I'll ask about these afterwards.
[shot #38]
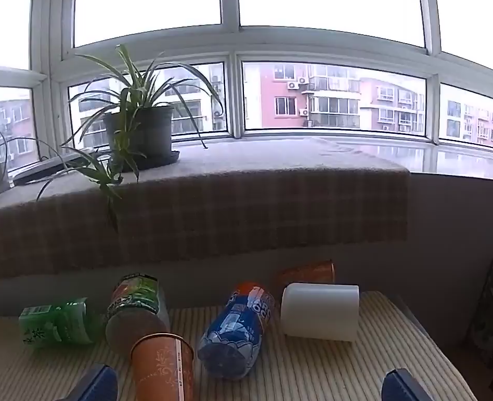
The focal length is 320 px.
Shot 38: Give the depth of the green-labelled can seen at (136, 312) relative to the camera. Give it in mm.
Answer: 339 millimetres.
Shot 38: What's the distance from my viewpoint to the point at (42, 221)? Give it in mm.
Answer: 452 millimetres.
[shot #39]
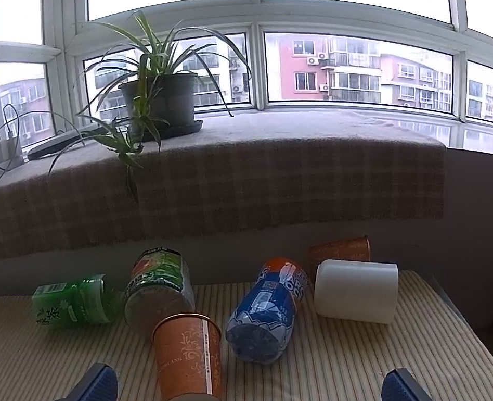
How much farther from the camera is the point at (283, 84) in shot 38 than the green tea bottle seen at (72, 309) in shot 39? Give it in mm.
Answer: 896 millimetres.
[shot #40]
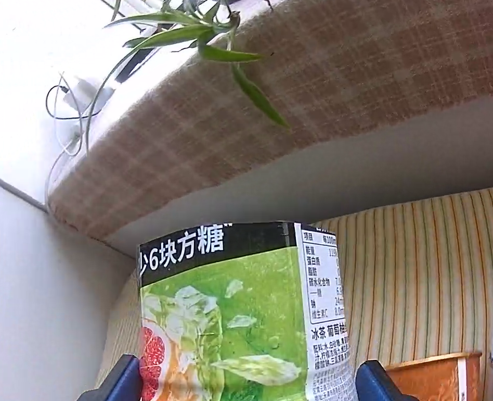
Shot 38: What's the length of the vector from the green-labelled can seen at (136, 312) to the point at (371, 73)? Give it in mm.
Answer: 1353 millimetres.
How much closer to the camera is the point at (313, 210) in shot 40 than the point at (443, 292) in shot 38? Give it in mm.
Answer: 203 millimetres.
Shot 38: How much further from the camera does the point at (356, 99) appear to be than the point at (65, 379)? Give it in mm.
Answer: 989 millimetres.
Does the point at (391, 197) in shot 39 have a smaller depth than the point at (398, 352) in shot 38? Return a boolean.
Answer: False
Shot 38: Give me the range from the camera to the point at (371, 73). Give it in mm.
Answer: 1273 millimetres.
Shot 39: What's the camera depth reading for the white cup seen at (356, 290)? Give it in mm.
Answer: 335 millimetres.
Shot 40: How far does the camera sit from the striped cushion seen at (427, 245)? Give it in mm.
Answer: 244 millimetres.
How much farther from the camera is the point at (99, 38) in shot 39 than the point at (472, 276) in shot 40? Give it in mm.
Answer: 817 millimetres.
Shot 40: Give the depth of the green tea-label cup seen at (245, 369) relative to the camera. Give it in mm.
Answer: 74 millimetres.
